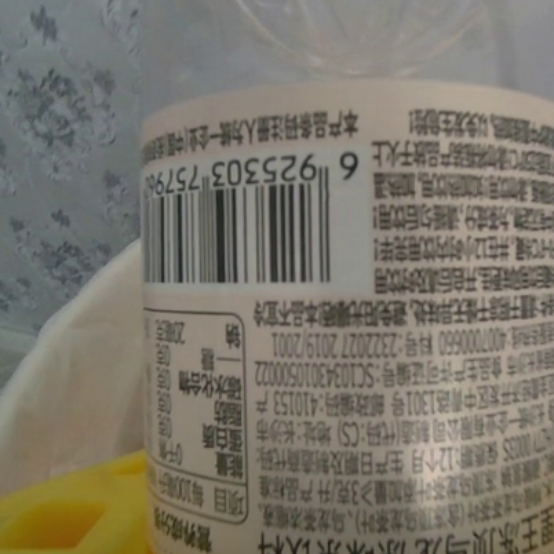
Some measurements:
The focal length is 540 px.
[request] how about the plastic bottle at <357, 285>, up or down from the tool axis in the gripper cam? Use a full sentence.
[reply] To line up on the plastic bottle at <357, 285>, the camera view shows the gripper should go up.
